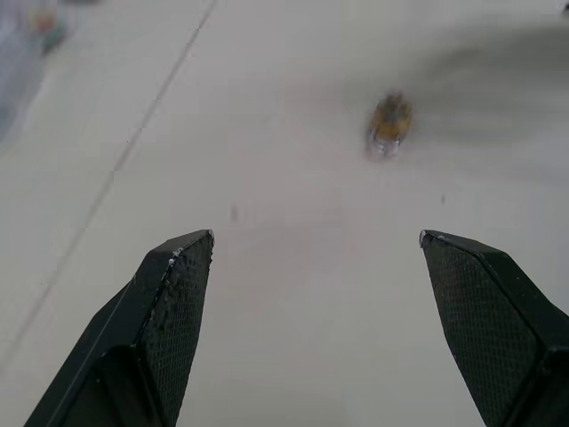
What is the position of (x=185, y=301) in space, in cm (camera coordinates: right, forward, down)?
(-2.2, 7.6, 1.9)

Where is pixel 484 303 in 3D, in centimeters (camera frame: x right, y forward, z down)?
(4.1, 7.2, 1.8)

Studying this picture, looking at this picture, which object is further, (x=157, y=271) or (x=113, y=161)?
(x=113, y=161)

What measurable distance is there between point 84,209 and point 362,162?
174mm

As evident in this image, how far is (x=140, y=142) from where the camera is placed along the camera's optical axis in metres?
0.241

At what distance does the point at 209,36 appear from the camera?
298 mm

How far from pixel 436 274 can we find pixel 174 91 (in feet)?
0.780

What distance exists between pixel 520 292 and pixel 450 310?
2.1 centimetres

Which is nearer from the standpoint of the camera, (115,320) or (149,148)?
(115,320)

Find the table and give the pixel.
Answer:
[268,177]

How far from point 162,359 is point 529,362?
0.213ft

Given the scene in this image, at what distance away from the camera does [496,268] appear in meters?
0.071

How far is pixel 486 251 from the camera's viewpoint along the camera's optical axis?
0.075 metres

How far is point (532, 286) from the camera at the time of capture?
0.216 feet

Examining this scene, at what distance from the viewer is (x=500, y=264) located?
0.072m

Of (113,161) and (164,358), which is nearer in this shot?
(164,358)

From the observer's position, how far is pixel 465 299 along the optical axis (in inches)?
3.07

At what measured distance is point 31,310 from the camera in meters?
0.187
